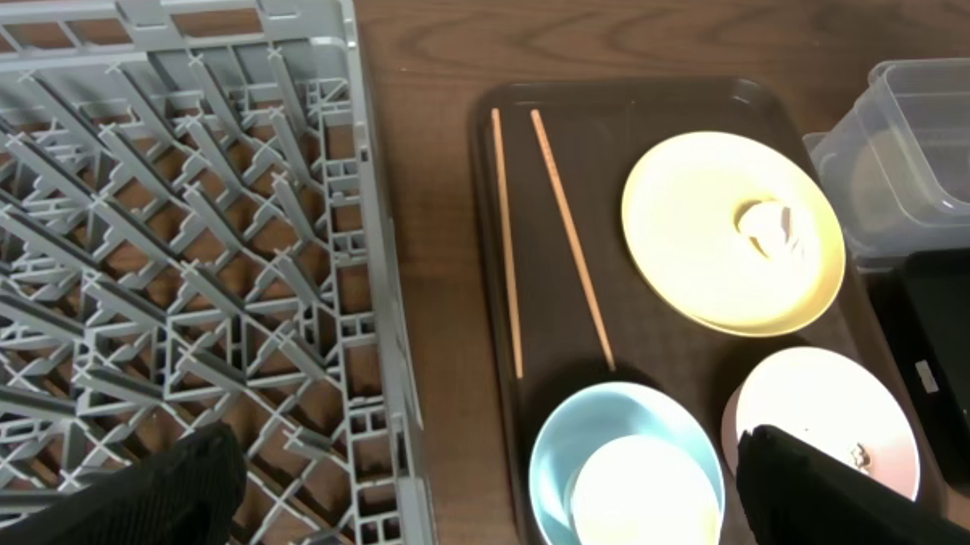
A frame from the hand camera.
I need to line up with the dish rack located at (155, 274). How far sideways? No need to be exact.
Answer:
Roughly 0.25 m to the left for the dish rack located at (155, 274).
How far does the hand need to go straight ahead to be even with the dish rack located at (155, 274)? No need to be exact.
Answer:
About 0.27 m.
